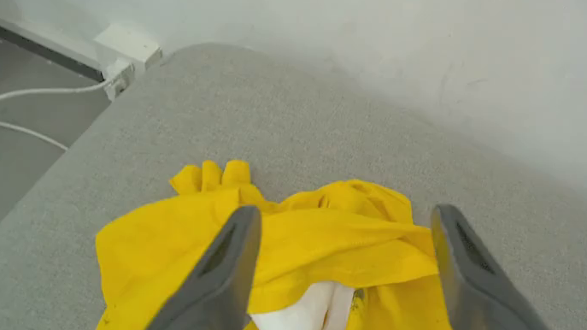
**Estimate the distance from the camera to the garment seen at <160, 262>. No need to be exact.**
28cm

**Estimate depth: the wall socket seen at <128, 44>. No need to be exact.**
74cm

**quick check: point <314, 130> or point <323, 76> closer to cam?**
point <314, 130>

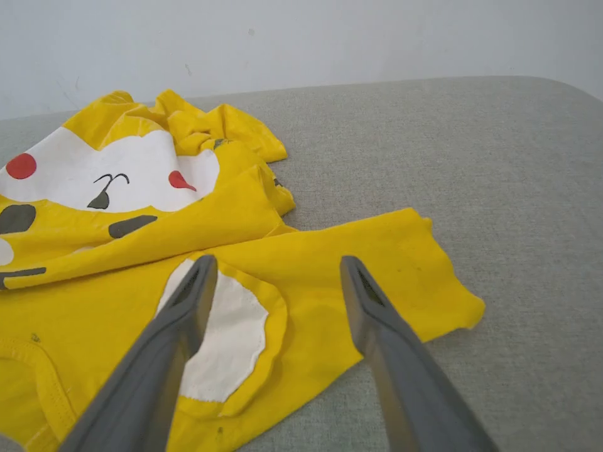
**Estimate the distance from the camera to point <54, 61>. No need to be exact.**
52cm

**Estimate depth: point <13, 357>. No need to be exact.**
15cm

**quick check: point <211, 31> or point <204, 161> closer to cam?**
point <204, 161>

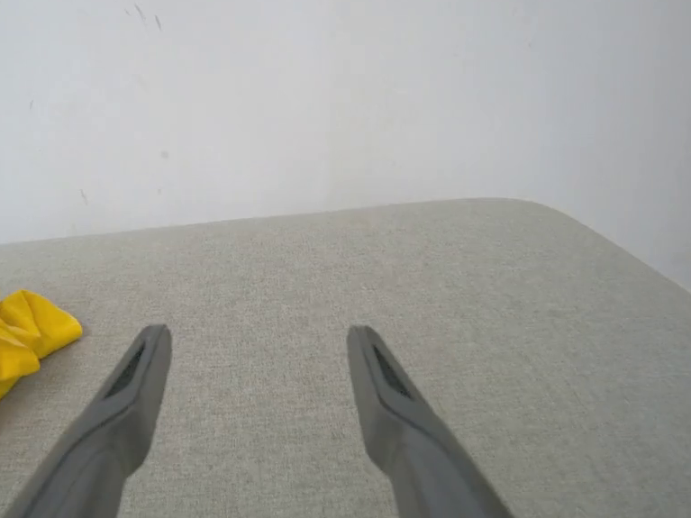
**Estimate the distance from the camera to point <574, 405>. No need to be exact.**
25cm

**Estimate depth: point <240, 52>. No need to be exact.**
52cm

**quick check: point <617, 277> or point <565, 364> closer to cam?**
point <565, 364>

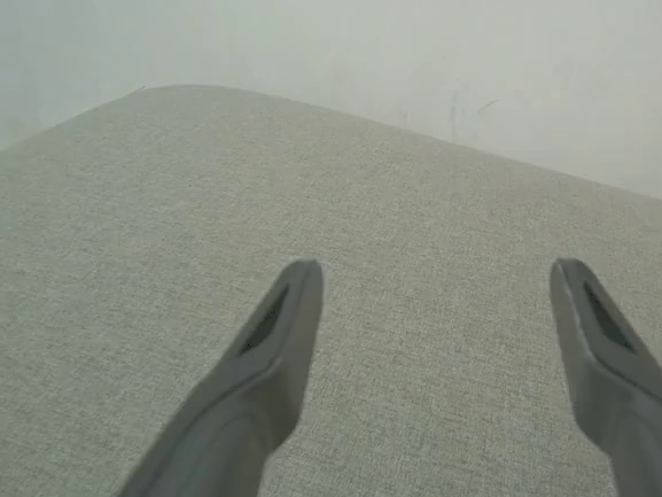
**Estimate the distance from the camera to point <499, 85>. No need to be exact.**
62cm

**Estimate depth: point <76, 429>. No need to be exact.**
25cm

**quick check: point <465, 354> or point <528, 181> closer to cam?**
point <465, 354>

